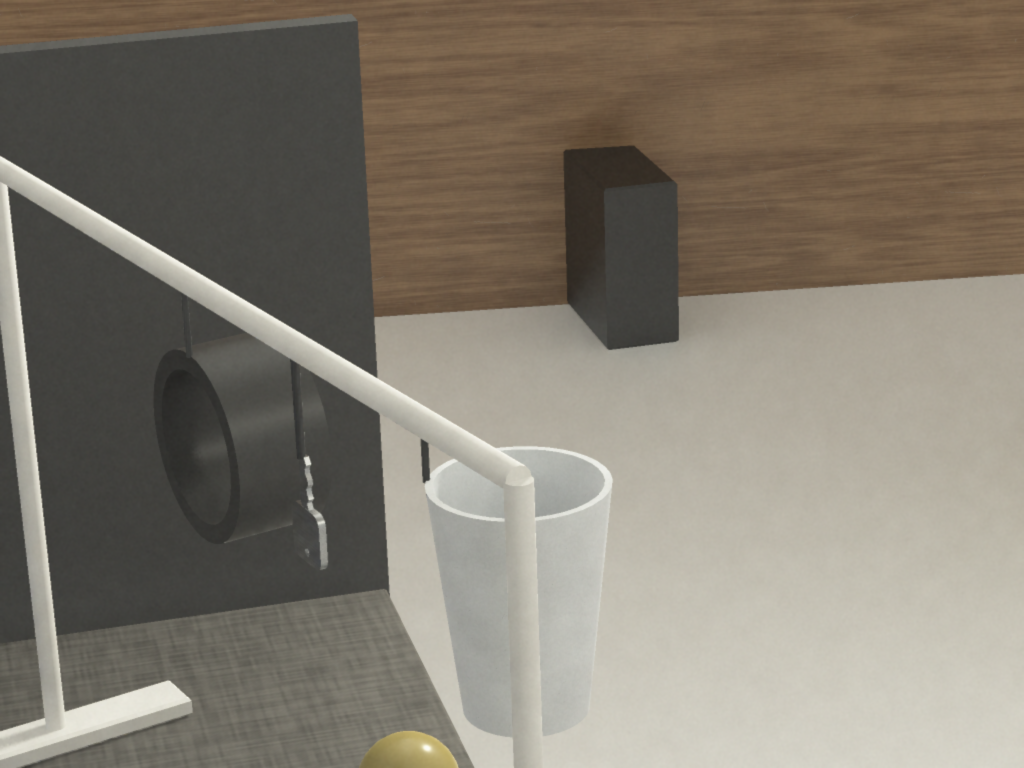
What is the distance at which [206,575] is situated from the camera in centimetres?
169.8

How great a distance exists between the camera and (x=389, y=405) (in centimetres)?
102.6

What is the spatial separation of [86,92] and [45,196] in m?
0.273

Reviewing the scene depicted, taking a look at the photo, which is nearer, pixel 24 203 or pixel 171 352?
pixel 171 352

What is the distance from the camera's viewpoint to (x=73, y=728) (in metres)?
1.496

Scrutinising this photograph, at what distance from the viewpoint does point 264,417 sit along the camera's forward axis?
3.902ft

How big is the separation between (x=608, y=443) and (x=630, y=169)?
0.540 meters

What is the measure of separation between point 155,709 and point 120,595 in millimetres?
185

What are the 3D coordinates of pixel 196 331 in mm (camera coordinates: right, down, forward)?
(-201, -33, 1637)

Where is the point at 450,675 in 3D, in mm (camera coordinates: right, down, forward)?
(-72, 340, 3003)

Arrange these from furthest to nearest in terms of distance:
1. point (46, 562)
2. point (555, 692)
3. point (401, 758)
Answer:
point (46, 562) > point (401, 758) > point (555, 692)

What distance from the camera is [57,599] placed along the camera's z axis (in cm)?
167.7

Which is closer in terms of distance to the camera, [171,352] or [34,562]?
[171,352]

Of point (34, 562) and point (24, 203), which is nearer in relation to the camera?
point (34, 562)

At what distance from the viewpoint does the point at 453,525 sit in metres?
0.996

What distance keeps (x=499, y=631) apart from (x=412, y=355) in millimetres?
2993

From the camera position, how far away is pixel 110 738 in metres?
1.505

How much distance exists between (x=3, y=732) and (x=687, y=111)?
273.7cm

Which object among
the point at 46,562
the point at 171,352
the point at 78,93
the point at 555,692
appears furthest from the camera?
the point at 78,93

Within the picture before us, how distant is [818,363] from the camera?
390.4cm

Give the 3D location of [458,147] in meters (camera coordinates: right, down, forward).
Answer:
(-0.085, -0.375, 4.075)

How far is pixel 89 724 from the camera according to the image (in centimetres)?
150.0

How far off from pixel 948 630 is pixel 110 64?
175.6 centimetres
